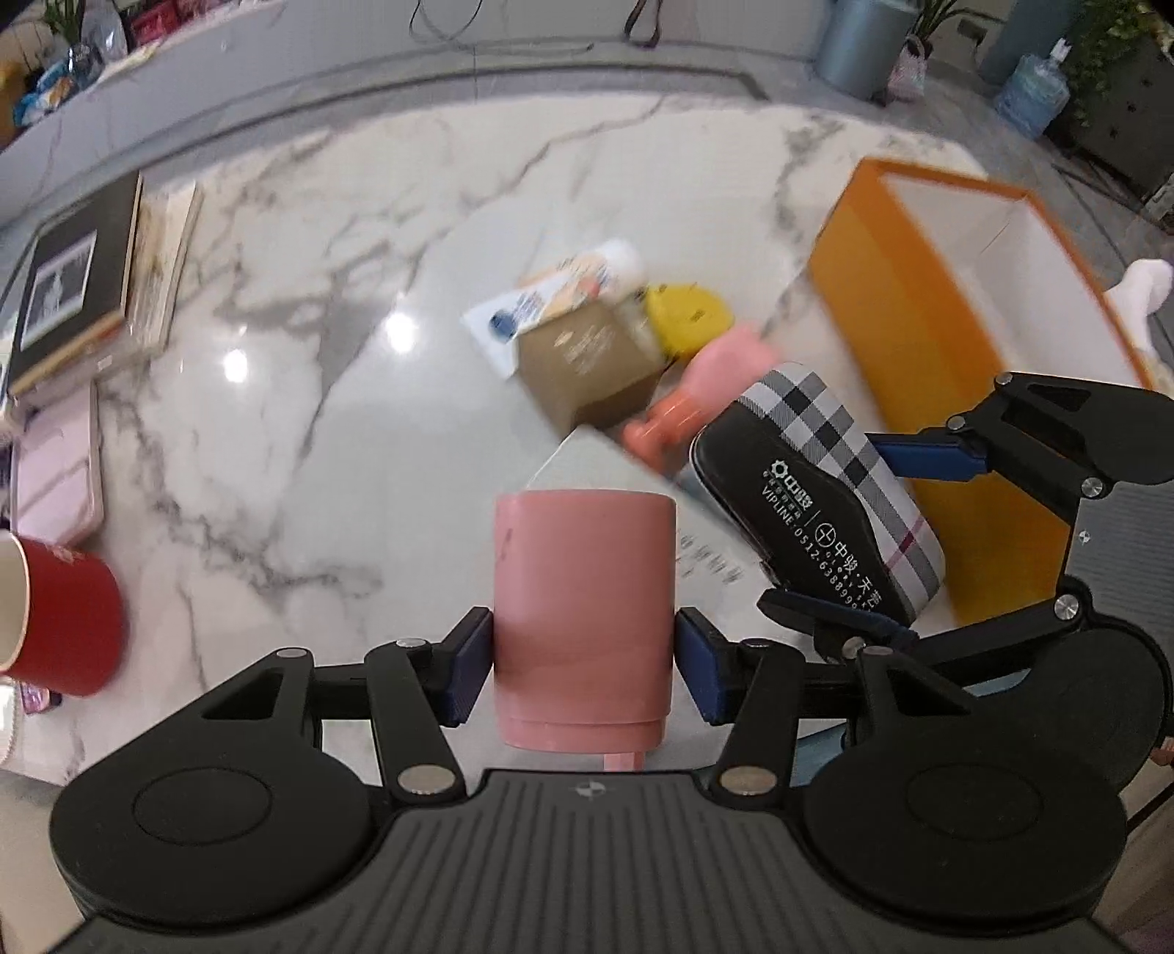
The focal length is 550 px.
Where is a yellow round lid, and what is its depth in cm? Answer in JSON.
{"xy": [687, 316], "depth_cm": 32.6}
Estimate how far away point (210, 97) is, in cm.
103.9
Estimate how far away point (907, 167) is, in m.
0.281
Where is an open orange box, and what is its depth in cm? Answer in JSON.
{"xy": [947, 338], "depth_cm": 24.3}
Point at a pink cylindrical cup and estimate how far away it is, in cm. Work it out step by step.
Position in the image: (584, 624)
Endpoints: (493, 627), (672, 630)
Span in the image = √((672 − 493)² + (630 − 627)²) = 179 px
Actual span ≈ 4.4 cm
Distance from the camera = focal length × actual span ÷ span in the image = 550 × 4.4 ÷ 179 = 13.5 cm
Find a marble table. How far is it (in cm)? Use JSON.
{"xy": [309, 412], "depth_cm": 30.9}
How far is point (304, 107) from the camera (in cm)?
106.8
